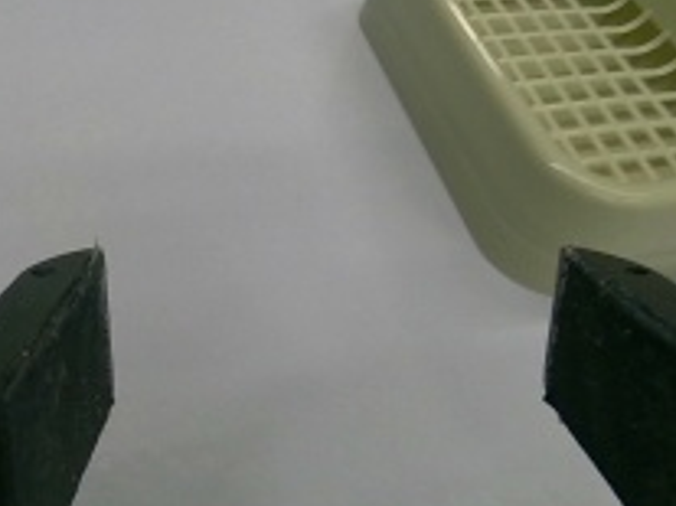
Which is farther out, the spot at pixel (573,27) or the spot at pixel (475,432)?
The spot at pixel (573,27) is further away.
Between the spot at pixel (491,1) and the spot at pixel (576,223), which is at greater depth?
The farther one is the spot at pixel (491,1).
Distance of the spot at pixel (475,432) relative to the spot at pixel (566,315)? No need to be exact.
Roughly 6 centimetres.
